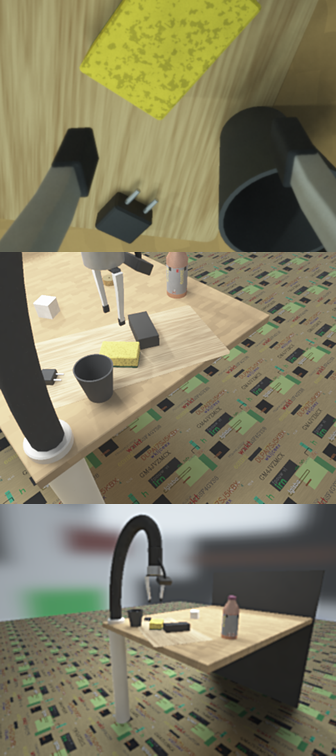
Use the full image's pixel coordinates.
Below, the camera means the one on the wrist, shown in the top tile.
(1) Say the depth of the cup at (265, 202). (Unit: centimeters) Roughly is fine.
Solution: around 25 cm
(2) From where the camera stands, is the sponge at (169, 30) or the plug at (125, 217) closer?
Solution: the sponge
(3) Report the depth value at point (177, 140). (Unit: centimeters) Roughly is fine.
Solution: around 27 cm
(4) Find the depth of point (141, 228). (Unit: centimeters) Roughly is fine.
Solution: around 30 cm
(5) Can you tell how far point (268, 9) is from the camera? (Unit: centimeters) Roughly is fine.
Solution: around 21 cm
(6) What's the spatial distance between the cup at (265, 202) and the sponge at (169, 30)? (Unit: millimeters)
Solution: around 149 mm
